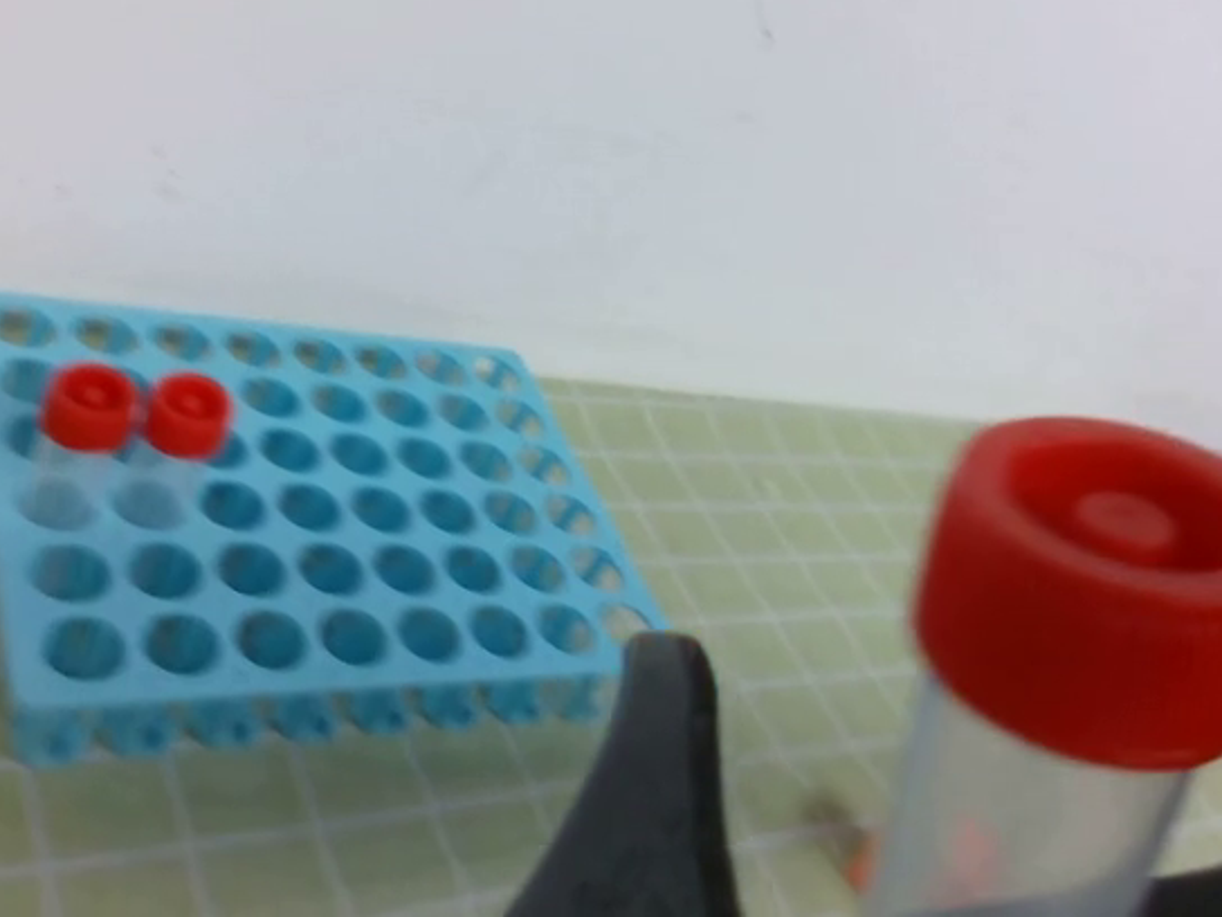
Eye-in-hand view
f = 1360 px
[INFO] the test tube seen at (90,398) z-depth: 460mm
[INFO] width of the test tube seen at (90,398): 24mm
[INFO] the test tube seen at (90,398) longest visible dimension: 62mm
